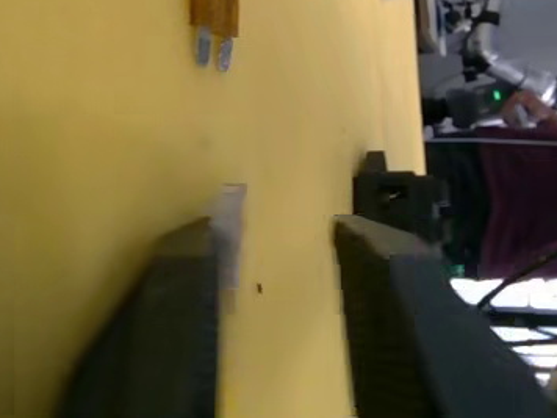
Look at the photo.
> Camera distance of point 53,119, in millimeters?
about 71 millimeters
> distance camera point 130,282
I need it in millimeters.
about 85 millimeters
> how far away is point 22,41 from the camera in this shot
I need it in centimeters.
about 6.7 centimeters
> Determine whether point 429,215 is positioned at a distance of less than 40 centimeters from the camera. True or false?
true
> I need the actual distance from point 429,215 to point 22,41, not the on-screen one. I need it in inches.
about 7.7 inches
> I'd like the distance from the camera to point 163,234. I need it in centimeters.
about 9.5 centimeters
